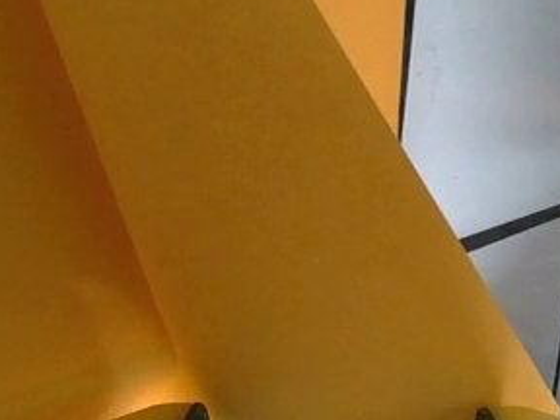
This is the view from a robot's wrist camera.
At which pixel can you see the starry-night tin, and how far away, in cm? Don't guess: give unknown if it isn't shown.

unknown

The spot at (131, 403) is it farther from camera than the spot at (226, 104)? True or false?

True

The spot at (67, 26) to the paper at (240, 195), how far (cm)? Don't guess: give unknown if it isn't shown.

Around 2.4 cm

